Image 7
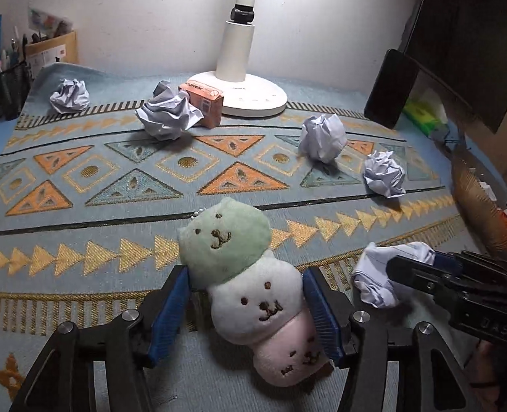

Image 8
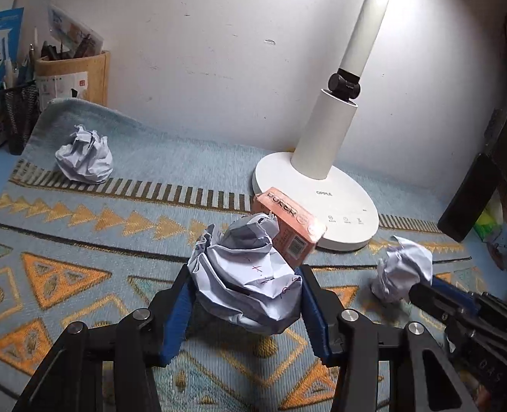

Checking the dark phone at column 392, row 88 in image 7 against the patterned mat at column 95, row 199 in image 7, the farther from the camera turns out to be the dark phone.
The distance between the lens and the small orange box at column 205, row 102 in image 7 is 23.5 centimetres.
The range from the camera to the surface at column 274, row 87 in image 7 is 34.8 centimetres.
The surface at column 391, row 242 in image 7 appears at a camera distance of 20.1 centimetres.
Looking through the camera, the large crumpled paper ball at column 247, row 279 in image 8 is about 9.8 centimetres away.
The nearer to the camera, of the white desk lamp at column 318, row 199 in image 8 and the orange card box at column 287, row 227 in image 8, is the orange card box.
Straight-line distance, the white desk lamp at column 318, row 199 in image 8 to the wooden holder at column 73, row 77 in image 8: 28.2 centimetres.
